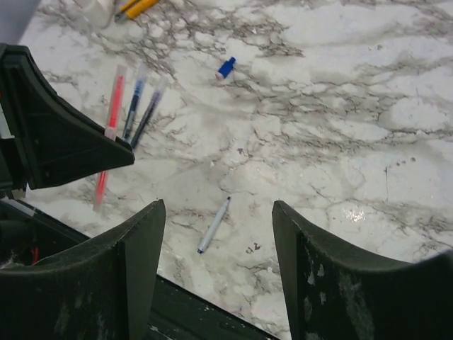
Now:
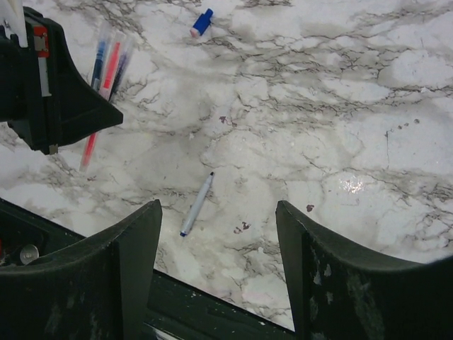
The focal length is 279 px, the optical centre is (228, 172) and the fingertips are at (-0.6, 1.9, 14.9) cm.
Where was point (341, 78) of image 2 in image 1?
[345, 119]
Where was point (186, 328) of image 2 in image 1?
[198, 339]
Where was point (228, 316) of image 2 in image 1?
[238, 331]
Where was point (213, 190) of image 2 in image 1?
[229, 213]
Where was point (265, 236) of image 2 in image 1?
[274, 257]
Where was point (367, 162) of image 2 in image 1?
[368, 194]
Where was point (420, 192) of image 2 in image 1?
[416, 223]
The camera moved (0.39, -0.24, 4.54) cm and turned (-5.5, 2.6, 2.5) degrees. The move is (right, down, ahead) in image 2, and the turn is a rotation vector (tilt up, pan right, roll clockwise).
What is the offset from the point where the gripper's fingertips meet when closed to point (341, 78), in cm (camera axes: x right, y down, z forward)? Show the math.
In image 1: (345, 119)
Lens distortion: small
With the camera's turn undone = (345, 119) rotated by (5.5, -2.6, -2.5) degrees = (330, 87)
Parallax in x = 330 - 341 = -11 px
Pixels from centre = 330 - 228 = 102 px
Depth = (focal length * move right - pixels from centre * move ahead) / parallax = (279 * 0.39 - 102 * 4.54) / (-11) = (108.81 - 463.08) / (-11) = -354.27 / (-11) = 32.2 cm
Right of the camera: about 13.2 cm
Down from the camera: about -10.9 cm
Offset = (right, down, depth) - fingertips = (13.2, -10.9, 32.2) - (-0.6, 1.9, 14.9) = (13.8, -12.8, 17.3) cm
Is that point where the fingertips would close? no
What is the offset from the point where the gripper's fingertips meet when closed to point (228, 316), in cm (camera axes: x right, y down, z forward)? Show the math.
In image 1: (238, 331)
Lens distortion: small
With the camera's turn undone = (238, 331) rotated by (5.5, -2.6, -2.5) degrees = (231, 297)
Parallax in y = 297 - 316 = -19 px
Pixels from centre = 297 - 172 = 125 px
Depth = (focal length * move down - pixels from centre * move ahead) / parallax = (279 * (-0.24) - 125 * 4.54) / (-19) = (-66.96 - 567.5) / (-19) = -634.46 / (-19) = 33.4 cm
Right of the camera: about 0.0 cm
Down from the camera: about 17.5 cm
Offset = (right, down, depth) - fingertips = (0.0, 17.5, 33.4) - (-0.6, 1.9, 14.9) = (0.6, 15.6, 18.5) cm
Is that point where the fingertips would close? no
